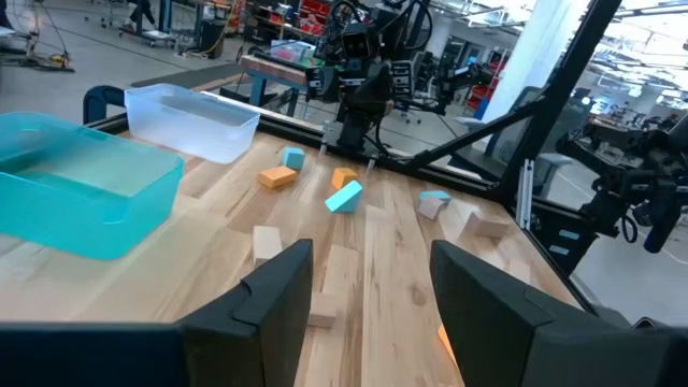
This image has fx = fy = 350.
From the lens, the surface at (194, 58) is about 477.3 cm away.
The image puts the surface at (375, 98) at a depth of 61.9 cm.
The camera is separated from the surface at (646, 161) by 73.6 cm.
